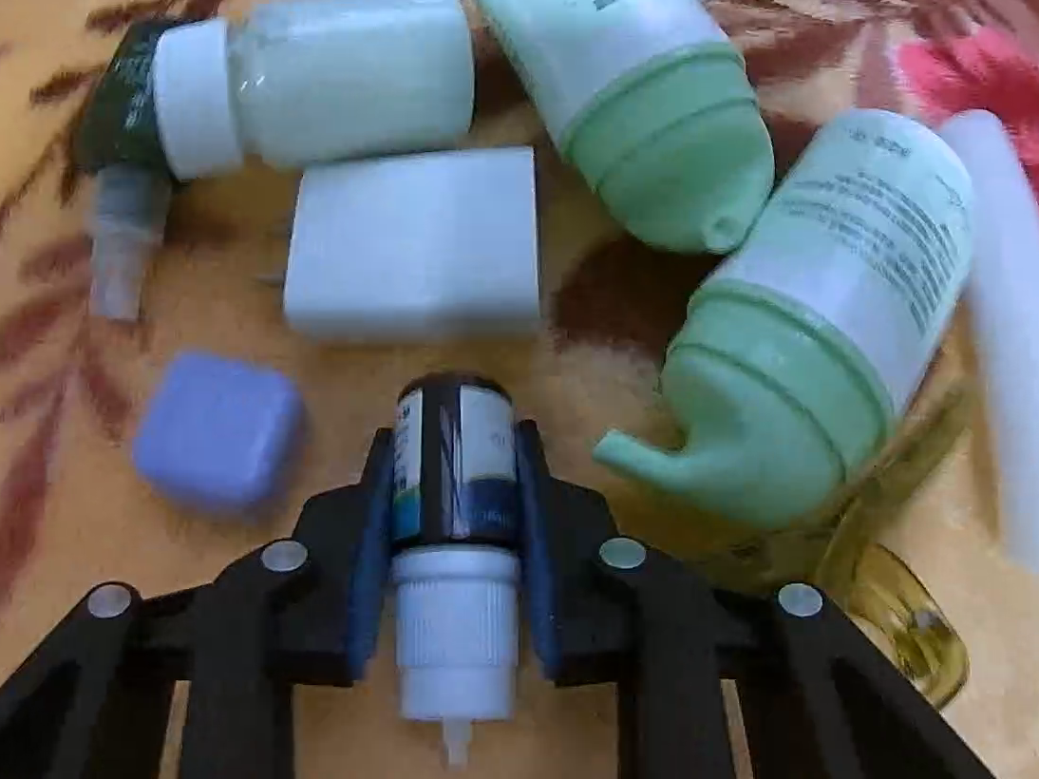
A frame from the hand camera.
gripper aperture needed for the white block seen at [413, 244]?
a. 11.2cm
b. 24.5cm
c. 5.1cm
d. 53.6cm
c.
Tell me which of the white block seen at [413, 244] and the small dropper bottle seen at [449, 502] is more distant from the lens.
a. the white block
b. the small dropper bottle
a.
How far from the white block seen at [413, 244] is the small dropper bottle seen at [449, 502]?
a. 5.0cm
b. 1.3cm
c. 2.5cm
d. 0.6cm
a.
